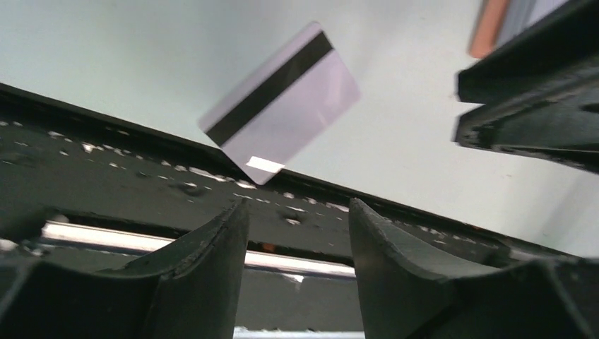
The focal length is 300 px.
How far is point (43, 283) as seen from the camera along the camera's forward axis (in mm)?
36

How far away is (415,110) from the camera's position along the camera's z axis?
20.8 centimetres

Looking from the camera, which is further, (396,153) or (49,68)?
(396,153)

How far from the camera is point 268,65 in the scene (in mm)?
163

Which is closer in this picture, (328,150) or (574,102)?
(574,102)

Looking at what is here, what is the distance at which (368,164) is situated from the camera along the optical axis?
0.701 feet

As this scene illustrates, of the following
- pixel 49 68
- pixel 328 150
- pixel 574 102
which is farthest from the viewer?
pixel 328 150

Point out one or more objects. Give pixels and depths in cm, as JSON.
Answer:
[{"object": "table", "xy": [141, 43], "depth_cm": 13.9}, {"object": "rail", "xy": [141, 176], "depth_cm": 16.2}, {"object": "card", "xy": [282, 102], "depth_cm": 17.4}]

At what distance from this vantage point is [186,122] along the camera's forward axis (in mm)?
161

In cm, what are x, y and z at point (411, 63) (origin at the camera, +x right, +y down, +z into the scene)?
(7.0, -6.8, 19.1)

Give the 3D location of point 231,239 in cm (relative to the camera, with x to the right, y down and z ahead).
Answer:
(-2.6, 2.6, 11.3)

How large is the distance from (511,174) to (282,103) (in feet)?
0.755

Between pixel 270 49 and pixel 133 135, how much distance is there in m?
0.084

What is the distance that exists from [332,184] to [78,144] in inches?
5.81

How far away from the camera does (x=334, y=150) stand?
19.9 centimetres

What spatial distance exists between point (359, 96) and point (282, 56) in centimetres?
5.5

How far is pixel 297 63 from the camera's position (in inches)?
6.58

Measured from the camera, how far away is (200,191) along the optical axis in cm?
17.7
